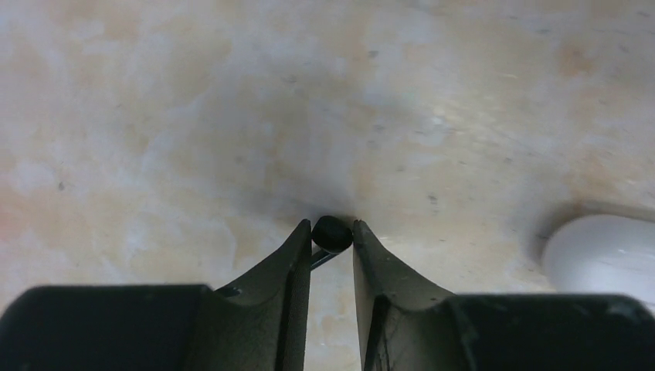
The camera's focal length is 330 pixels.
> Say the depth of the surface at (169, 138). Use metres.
The estimated depth of the surface at (169, 138) from the camera is 0.147 m.
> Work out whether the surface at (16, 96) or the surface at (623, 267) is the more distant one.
Between the surface at (623, 267) and the surface at (16, 96), the one that lies farther from the camera is the surface at (16, 96).
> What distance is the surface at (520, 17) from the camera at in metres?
The range from the camera to the surface at (520, 17) is 0.116 m.
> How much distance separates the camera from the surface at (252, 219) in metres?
The camera is separated from the surface at (252, 219) by 0.157 m.
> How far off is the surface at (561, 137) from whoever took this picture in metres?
Looking through the camera, the surface at (561, 137) is about 0.129 m away.
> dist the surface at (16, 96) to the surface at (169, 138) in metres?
A string stretched from the surface at (16, 96) to the surface at (169, 138) would measure 0.071 m.
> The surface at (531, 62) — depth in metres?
Seen from the camera, the surface at (531, 62) lies at a depth of 0.121 m.
